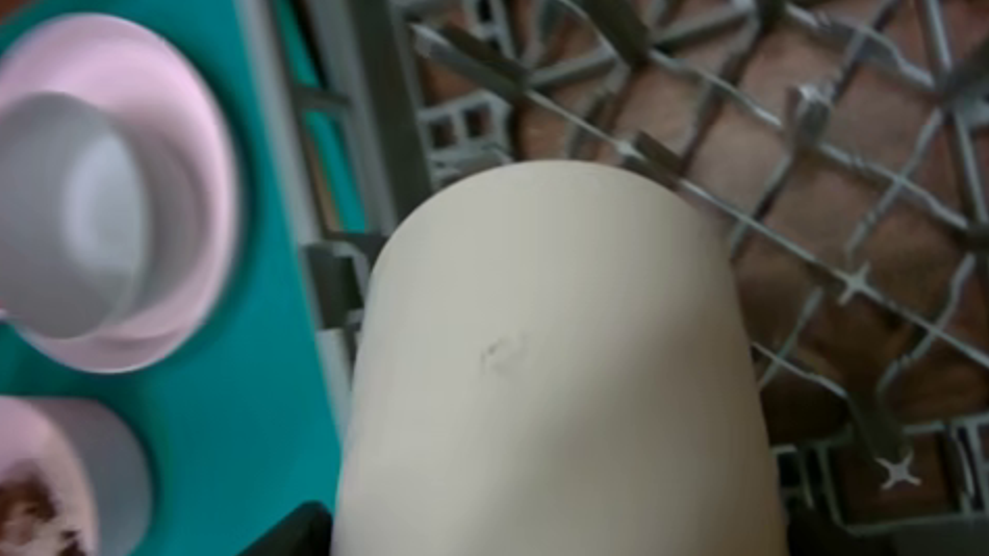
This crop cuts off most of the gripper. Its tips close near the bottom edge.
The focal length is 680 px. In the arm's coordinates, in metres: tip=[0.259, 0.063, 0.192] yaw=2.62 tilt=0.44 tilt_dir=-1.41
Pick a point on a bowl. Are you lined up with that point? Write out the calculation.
Bowl: pixel (61, 438)
Where the gripper would land: (556, 545)
Gap right in the image ≈ -0.305 m
Gap up in the image ≈ -0.059 m (as if seen from straight overhead; perspective puts the point's pixel above the landing spot)
Image right, in the arm's axes = (cos(yaw), sin(yaw)) = (cos(2.62), sin(2.62)) = (-0.867, 0.498)
Image up, in the arm's axes = (-sin(yaw), cos(yaw)) = (-0.498, -0.867)
Move = gap right × image right + gap up × image up = -0.305 × (-0.867, 0.498) + (-0.059) × (-0.498, -0.867) = (0.294, -0.101) m
New position = tip + move = (0.259, 0.063) + (0.294, -0.101) = (0.553, -0.038) m
Length of the move = √(0.294² + (-0.101)²) = 0.311 m
Lined up (within 0.02 m)? 0.311 ≥ 0.02, so no
